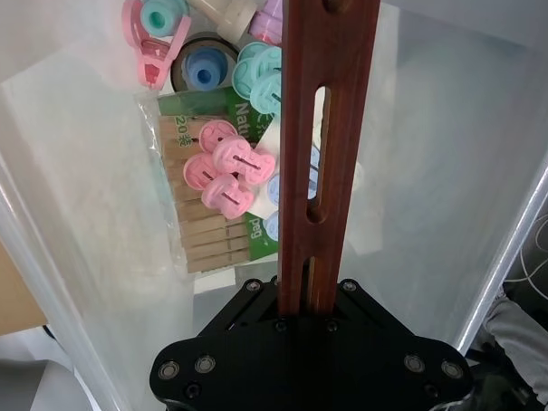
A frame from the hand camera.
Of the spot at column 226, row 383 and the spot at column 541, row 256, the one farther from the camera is the spot at column 541, row 256.
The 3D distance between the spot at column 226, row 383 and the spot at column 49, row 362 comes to 49.5 centimeters.
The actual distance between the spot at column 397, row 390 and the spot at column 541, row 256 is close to 156.1 centimeters.
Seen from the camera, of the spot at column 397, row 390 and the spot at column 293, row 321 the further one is the spot at column 293, row 321.
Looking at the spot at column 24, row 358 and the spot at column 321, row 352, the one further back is the spot at column 24, row 358.
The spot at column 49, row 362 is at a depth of 47.3 centimeters.
